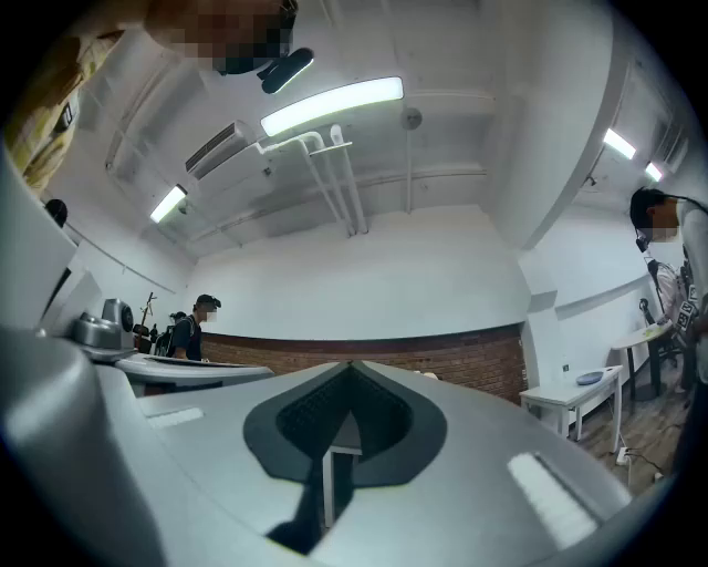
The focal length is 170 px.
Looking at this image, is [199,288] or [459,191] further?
[199,288]

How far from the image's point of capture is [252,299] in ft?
7.19

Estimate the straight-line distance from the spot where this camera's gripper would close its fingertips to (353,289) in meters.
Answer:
1.76

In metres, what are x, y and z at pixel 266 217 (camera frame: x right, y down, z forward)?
(-1.329, -0.972, 2.274)

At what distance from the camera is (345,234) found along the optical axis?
2183 mm

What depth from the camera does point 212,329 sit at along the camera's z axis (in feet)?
7.14

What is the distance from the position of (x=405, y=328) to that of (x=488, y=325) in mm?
836

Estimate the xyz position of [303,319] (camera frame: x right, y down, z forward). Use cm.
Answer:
(-58.2, 43.9, 187.1)

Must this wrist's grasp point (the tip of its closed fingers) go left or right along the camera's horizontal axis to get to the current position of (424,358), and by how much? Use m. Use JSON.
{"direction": "right", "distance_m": 0.708}

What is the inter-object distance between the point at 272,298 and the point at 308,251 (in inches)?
31.56

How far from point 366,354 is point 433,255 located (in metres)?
1.33

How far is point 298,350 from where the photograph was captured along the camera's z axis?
6.108 feet

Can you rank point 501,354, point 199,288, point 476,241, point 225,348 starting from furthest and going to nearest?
point 199,288
point 225,348
point 476,241
point 501,354

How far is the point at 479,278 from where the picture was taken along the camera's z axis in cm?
154.4

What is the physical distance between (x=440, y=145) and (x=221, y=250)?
4139 millimetres

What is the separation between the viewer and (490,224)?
1.76 meters

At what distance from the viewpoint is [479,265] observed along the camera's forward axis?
62.94 inches

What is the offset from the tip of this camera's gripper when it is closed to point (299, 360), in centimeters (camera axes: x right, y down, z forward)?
(-63.4, 87.3, 170.1)

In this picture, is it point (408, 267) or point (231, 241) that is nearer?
point (408, 267)

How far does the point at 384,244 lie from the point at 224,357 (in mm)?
2906

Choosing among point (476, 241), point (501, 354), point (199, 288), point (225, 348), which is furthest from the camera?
point (199, 288)

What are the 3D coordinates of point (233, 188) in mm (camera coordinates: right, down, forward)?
(-1303, -1011, 1451)

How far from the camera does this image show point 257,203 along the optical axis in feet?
6.88

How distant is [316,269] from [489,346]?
2.16m

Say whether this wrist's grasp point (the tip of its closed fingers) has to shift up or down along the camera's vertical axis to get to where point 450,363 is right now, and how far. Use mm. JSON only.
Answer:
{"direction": "down", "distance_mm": 753}

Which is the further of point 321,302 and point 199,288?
point 199,288

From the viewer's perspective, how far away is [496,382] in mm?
1190
